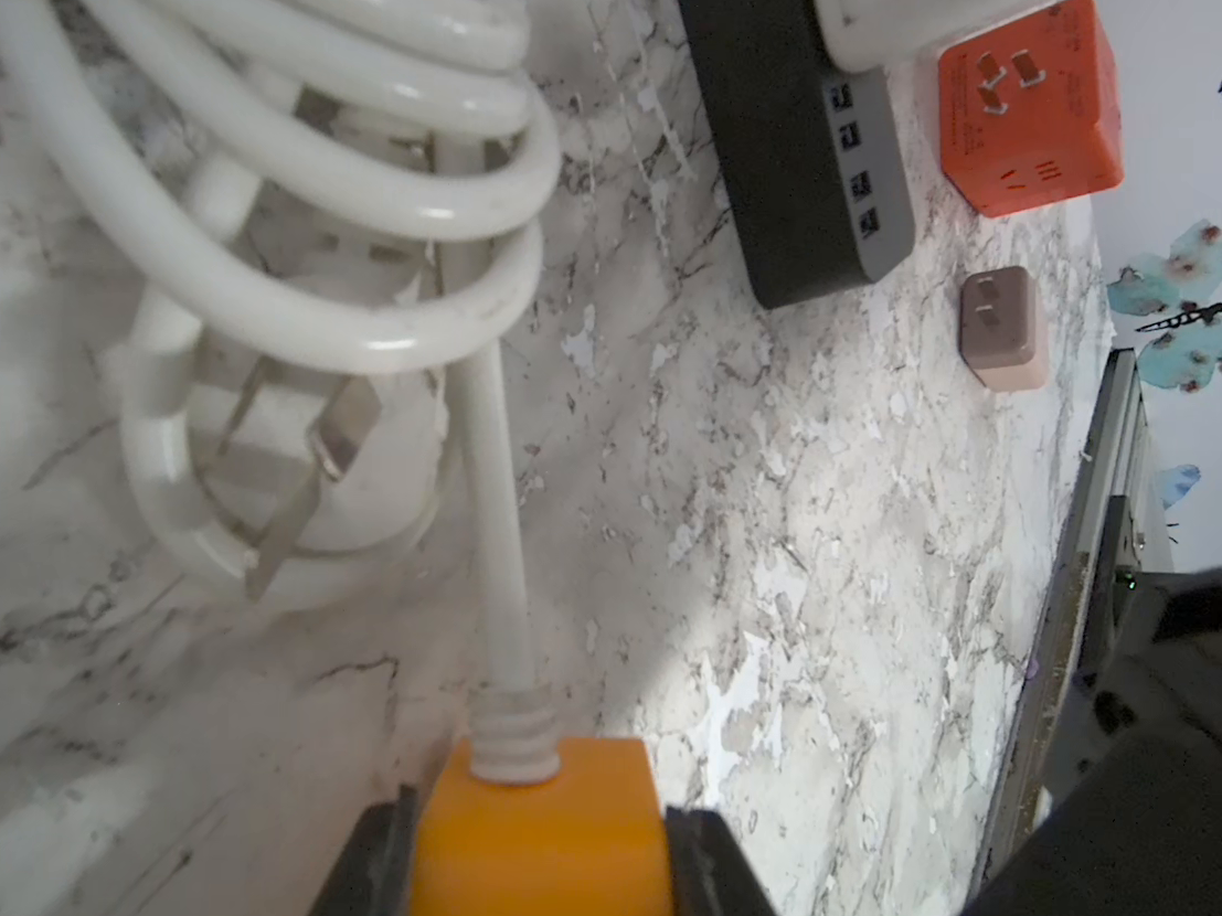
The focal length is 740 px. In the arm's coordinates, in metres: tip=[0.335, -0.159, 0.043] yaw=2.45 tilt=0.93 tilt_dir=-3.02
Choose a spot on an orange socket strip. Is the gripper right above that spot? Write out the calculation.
Orange socket strip: at (540, 895)
Spot straight below the gripper: (392, 784)
Offset right in the picture ≈ -0.013 m (measured parallel to the ground, though from here the point appears right of the landing spot)
Offset up in the picture ≈ 0.003 m
Picture right, in the arm's axes = (cos(yaw), sin(yaw)) = (cos(2.45), sin(2.45)) = (-0.770, 0.638)
Picture up, in the arm's axes = (-sin(yaw), cos(yaw)) = (-0.638, -0.770)
Move = offset right * picture right + offset up * picture up = -0.013 * (-0.770, 0.638) + 0.003 * (-0.638, -0.770) = (0.008, -0.011) m
Goal = tip + move = (0.335, -0.159) + (0.008, -0.011) = (0.343, -0.170) m
Length of the move = sqrt(0.008^2 + (-0.011)^2) = 0.014 m
Lined up (within 0.02 m)? 0.014 < 0.02, so yes
